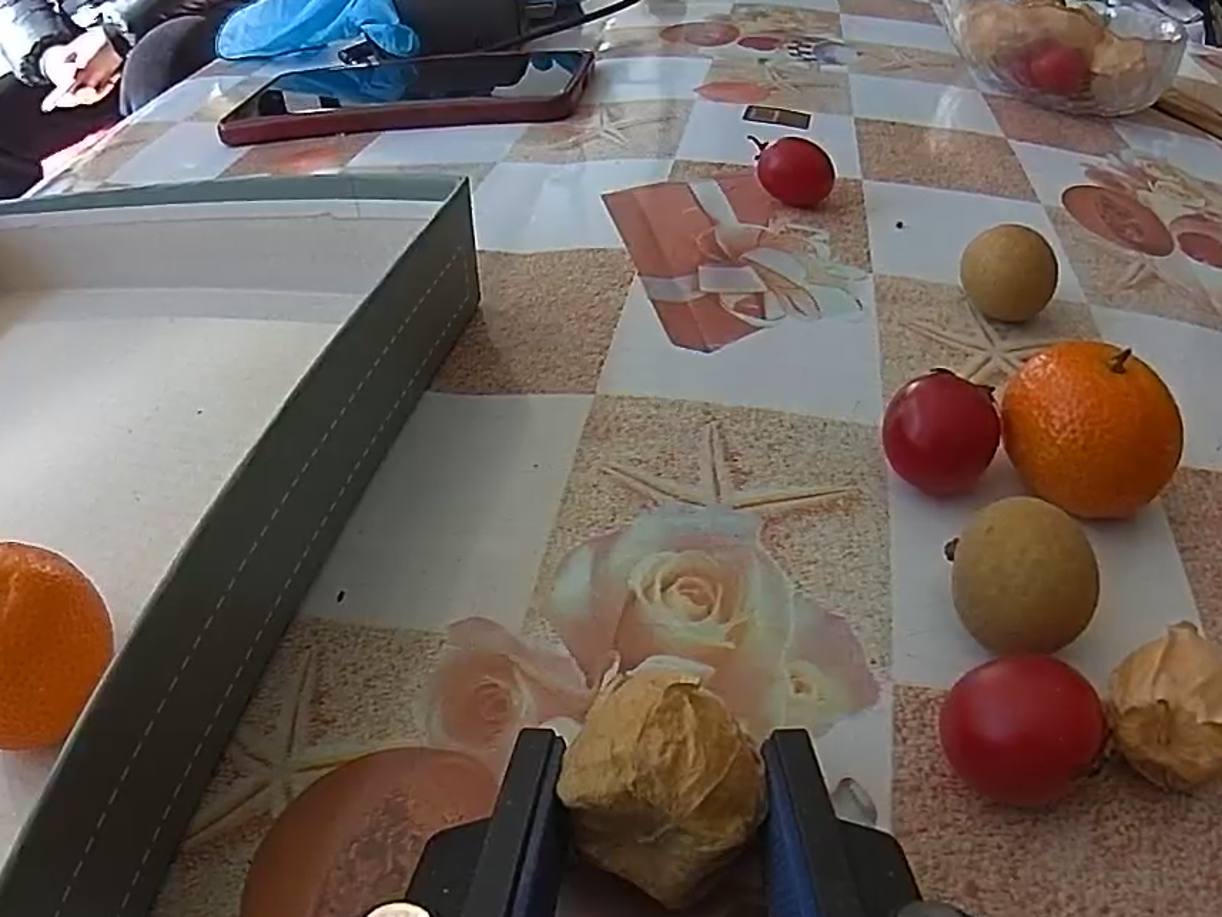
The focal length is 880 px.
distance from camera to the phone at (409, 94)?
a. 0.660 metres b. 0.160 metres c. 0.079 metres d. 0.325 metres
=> d
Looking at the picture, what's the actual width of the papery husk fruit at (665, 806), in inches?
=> 1.1 inches
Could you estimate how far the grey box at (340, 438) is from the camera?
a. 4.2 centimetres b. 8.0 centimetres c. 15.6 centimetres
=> c
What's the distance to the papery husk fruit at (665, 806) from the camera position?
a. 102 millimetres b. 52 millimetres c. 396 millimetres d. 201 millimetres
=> a
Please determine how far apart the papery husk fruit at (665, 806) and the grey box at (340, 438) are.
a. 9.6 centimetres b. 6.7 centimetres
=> a
